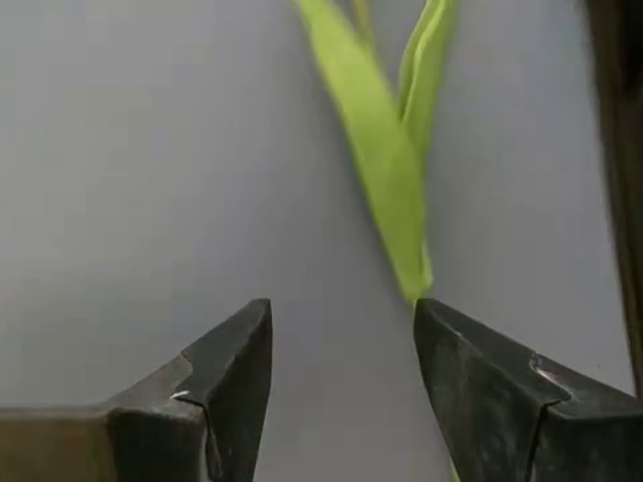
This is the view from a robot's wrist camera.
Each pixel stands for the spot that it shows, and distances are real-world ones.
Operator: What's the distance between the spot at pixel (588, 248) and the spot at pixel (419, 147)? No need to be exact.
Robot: 77 millimeters
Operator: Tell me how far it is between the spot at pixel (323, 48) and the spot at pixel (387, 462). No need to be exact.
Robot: 128 millimeters
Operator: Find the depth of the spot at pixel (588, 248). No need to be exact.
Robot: 163 millimeters
